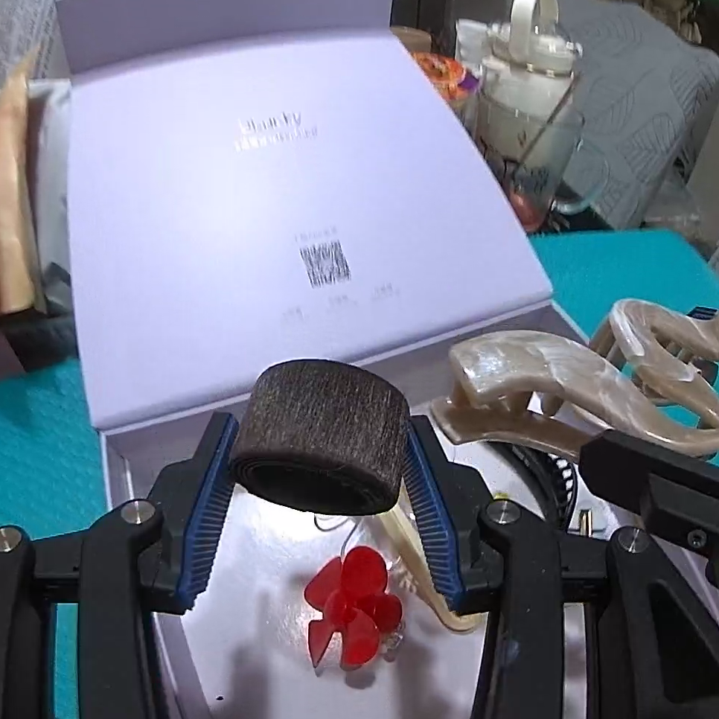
Q1. What's the dark brown roller at column 323, row 432's width? In centimeters, please.
A1. A gripper closing on the dark brown roller at column 323, row 432 needs an opening of about 3.7 centimeters.

